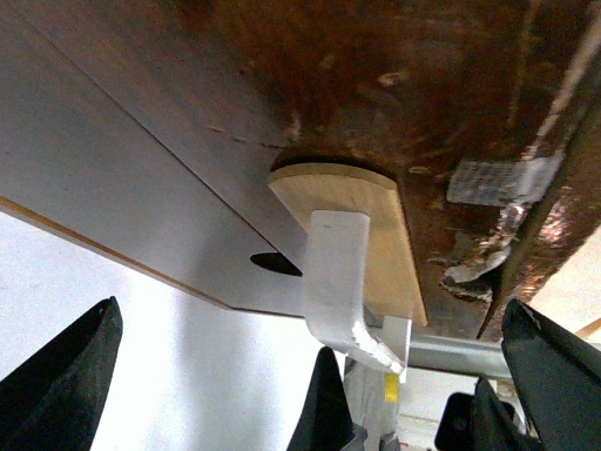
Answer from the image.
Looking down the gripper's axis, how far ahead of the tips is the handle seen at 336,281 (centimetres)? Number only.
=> 0.5
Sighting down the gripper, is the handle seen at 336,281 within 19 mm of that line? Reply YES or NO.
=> YES
